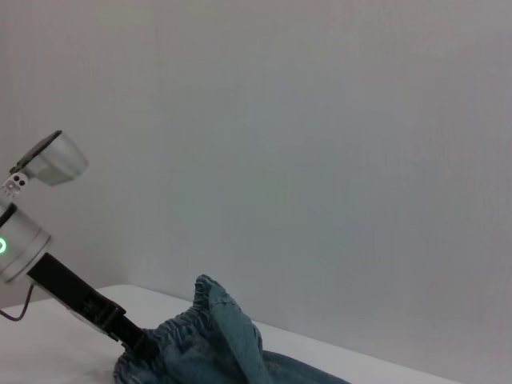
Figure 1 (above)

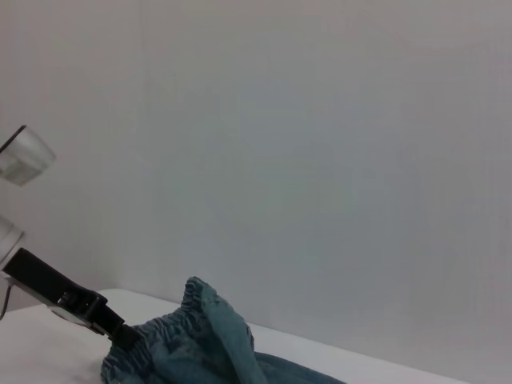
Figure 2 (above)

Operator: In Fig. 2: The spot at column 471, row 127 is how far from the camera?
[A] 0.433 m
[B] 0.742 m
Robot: A
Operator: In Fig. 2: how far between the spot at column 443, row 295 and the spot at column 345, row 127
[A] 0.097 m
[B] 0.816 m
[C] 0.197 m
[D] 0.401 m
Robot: C
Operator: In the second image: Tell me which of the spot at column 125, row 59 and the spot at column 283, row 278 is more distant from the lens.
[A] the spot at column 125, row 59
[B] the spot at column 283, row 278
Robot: A
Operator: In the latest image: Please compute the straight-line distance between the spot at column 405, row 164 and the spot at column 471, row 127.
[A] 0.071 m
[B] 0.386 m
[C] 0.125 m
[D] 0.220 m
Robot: A
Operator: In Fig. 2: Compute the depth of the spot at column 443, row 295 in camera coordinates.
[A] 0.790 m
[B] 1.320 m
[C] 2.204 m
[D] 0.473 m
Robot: D
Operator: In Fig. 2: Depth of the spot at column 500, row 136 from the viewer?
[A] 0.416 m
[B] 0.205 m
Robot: A
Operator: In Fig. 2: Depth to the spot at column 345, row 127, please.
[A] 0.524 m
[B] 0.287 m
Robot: A
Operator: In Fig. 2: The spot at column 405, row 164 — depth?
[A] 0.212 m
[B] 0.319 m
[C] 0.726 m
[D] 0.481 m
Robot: D
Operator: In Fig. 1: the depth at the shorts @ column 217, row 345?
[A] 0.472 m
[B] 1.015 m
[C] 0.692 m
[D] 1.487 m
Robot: A
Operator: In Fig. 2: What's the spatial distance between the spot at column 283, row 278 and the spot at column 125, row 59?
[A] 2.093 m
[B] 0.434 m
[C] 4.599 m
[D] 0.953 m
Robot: B
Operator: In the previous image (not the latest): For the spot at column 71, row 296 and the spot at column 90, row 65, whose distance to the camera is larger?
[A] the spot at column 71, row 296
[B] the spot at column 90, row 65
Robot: B
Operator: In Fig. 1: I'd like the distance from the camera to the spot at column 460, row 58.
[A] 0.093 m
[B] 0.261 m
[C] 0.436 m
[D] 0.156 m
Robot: C
